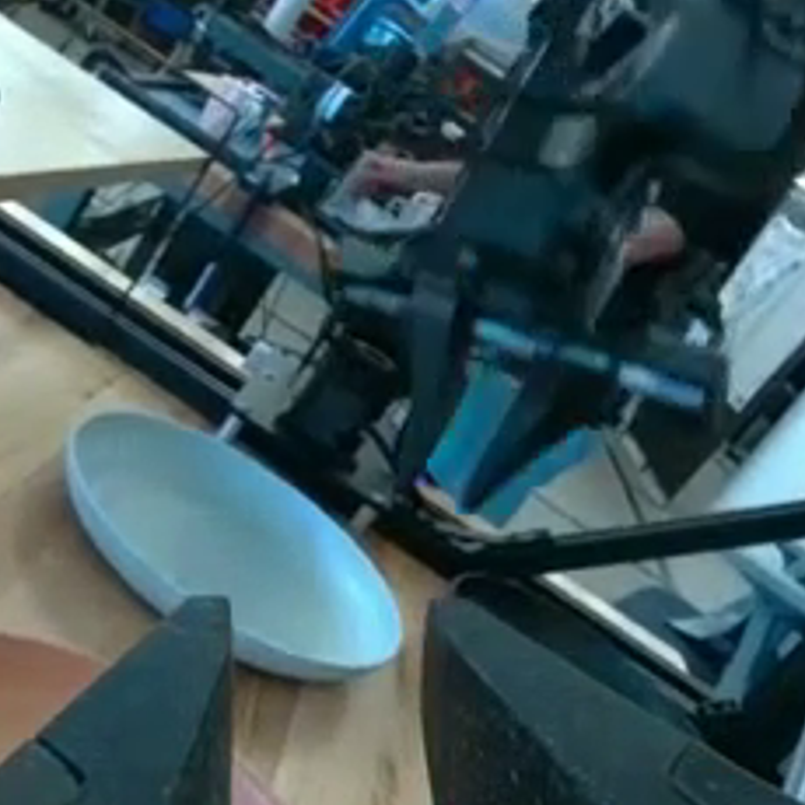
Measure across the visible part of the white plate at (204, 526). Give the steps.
Actual span ≈ 19.7 cm
Edges: (68, 448), (397, 654)
Span in the image = √((397 - 68)² + (654 - 448)²) = 388 px
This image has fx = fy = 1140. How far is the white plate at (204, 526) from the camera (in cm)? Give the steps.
Distance = focal length × actual span / span in the image = 1140 × 19.7 / 388 = 57.9 cm
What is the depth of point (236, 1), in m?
3.86
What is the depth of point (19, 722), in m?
0.40
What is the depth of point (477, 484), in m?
0.49
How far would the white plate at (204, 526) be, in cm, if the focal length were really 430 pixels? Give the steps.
Distance = focal length × actual span / span in the image = 430 × 19.7 / 388 = 21.8 cm
